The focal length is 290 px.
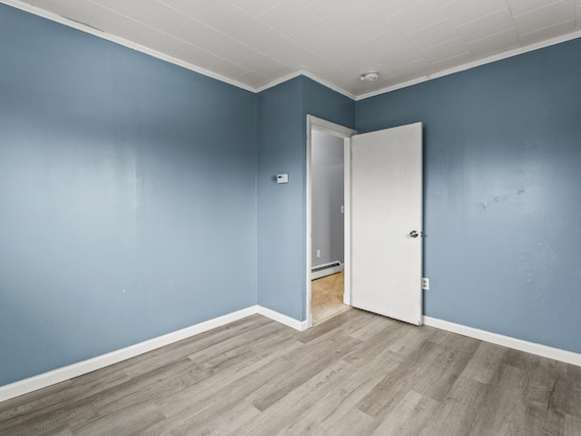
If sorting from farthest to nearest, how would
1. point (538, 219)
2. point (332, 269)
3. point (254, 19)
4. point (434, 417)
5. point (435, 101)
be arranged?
point (332, 269) > point (435, 101) > point (538, 219) > point (254, 19) > point (434, 417)

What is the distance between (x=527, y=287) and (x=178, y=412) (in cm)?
297

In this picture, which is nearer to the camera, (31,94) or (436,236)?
(31,94)

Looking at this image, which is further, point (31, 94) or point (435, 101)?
point (435, 101)

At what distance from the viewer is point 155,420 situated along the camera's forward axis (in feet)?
5.73

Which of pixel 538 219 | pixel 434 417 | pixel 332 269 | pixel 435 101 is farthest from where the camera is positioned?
pixel 332 269

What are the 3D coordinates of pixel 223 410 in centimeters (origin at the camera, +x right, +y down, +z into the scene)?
(-43, 123, 184)

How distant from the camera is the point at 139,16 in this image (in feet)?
6.87

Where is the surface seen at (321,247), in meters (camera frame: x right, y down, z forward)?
(0.56, 0.55, 5.38)

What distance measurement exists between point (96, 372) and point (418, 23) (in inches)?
144

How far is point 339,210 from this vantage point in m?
5.78

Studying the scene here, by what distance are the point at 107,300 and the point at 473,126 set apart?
365 cm

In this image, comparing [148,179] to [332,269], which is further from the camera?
[332,269]

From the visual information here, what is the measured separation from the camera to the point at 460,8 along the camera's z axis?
2081mm

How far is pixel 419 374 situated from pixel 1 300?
300cm

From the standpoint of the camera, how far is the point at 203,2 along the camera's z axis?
1960 mm

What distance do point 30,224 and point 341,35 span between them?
8.97 feet

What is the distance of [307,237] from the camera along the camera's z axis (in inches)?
121

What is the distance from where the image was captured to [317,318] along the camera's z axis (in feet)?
10.9

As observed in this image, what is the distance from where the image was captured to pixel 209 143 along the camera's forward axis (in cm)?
296

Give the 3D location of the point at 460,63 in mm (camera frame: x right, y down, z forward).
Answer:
(1647, -1503, 2879)

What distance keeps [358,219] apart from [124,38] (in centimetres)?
293

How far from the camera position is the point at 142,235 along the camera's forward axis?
8.22ft
